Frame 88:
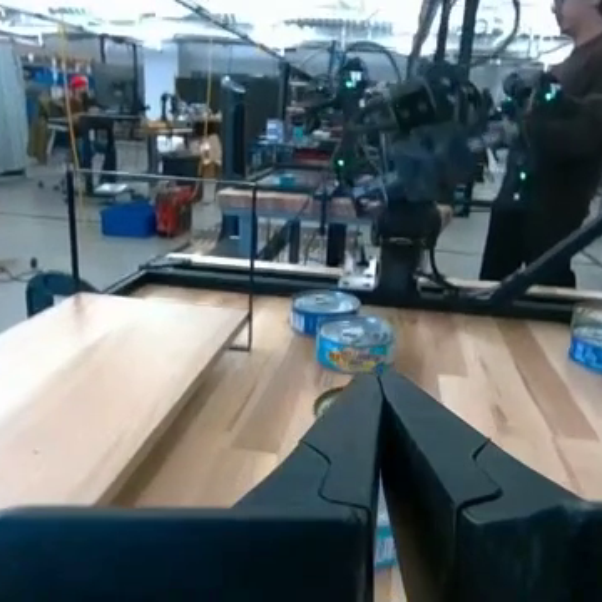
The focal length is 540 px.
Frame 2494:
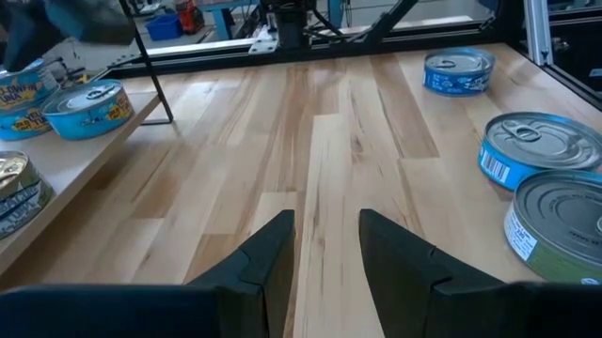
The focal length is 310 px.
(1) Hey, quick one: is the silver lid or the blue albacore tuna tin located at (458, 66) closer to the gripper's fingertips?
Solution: the silver lid
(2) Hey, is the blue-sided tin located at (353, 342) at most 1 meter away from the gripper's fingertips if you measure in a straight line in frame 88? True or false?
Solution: true
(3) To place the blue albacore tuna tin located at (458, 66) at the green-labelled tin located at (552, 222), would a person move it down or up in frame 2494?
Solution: down
